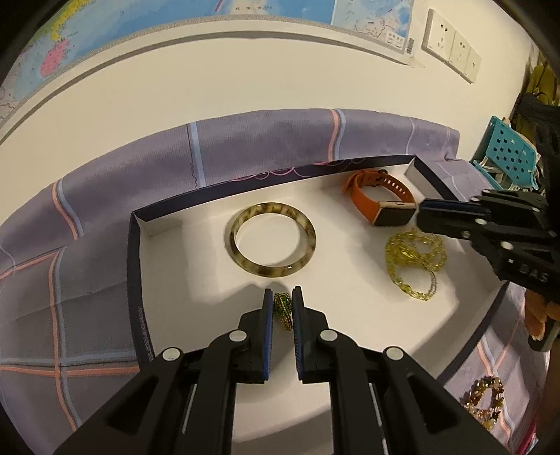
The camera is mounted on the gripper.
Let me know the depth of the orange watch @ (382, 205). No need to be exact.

16 centimeters.

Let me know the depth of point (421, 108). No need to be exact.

27 centimeters.

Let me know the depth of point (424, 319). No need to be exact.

13 centimeters.

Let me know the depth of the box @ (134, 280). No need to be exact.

11 centimeters.

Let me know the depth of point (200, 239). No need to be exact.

15 centimeters.

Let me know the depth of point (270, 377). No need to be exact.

11 centimeters.

